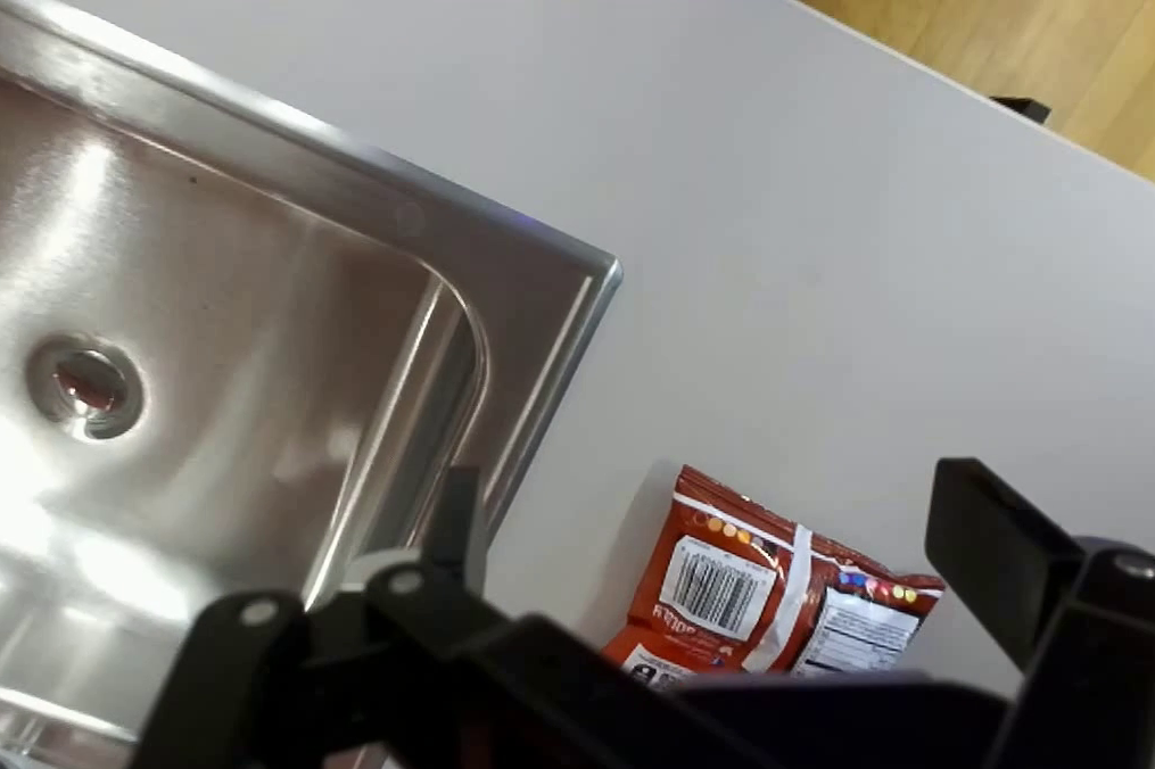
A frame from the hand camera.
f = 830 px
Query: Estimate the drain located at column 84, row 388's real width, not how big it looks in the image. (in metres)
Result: about 0.067 metres
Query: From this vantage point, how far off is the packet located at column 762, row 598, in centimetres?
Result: about 34.8 centimetres
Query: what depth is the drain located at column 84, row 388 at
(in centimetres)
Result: about 49.0 centimetres
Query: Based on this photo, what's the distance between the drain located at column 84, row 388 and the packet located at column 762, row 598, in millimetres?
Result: about 401 millimetres
